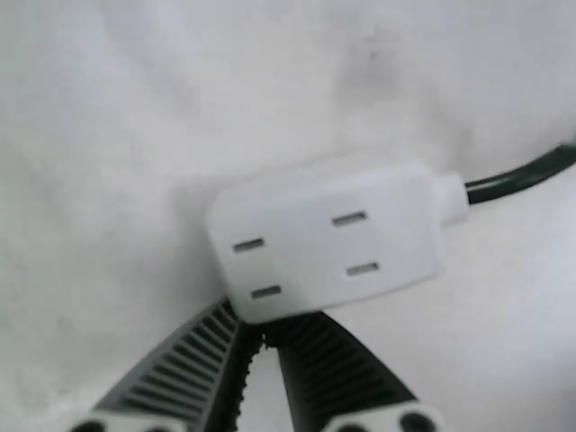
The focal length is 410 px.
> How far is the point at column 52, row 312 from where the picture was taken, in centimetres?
11.6 cm
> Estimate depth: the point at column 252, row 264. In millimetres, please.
104 mm
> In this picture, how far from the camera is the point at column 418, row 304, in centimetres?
11.4 cm
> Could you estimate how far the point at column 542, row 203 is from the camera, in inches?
3.9 in
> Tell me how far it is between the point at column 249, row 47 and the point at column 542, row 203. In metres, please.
0.078 m
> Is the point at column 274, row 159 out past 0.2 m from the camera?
No
